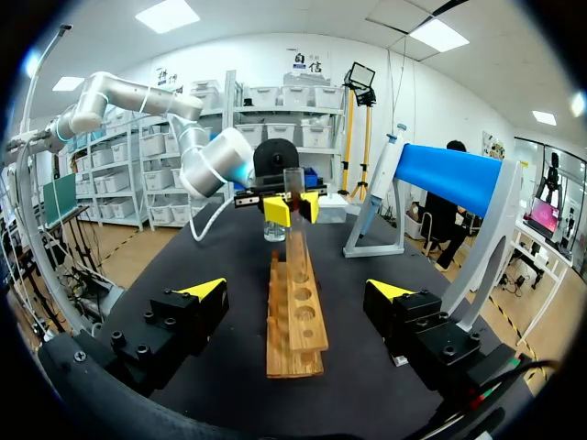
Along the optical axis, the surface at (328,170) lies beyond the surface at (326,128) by 704 millimeters.
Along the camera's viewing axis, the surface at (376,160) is 2407 millimeters out.
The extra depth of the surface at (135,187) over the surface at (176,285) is 1633 millimeters.
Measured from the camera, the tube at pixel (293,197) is 201 millimeters away.
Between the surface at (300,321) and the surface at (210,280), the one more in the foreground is the surface at (300,321).
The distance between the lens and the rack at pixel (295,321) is 174 millimeters.
